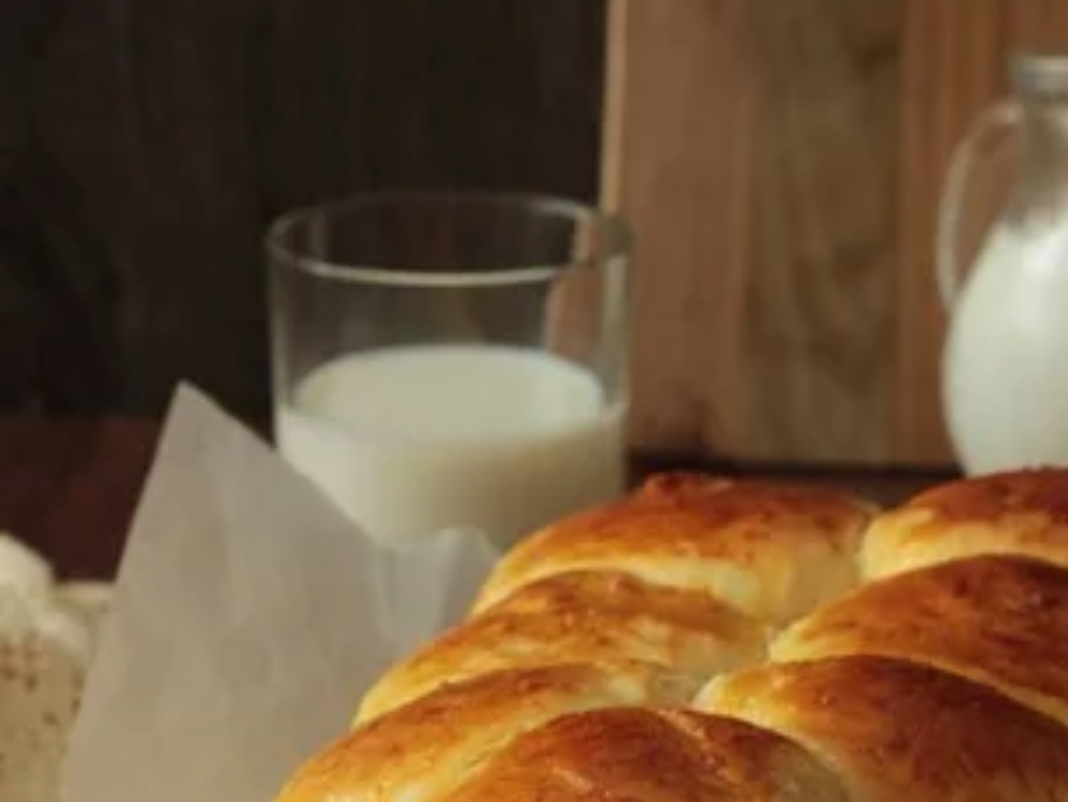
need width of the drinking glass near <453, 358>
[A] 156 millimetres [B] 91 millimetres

[B]

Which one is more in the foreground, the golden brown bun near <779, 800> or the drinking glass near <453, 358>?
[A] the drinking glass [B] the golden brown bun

[B]

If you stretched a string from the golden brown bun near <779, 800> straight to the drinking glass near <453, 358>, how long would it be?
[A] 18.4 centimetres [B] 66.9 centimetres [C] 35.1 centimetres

[C]

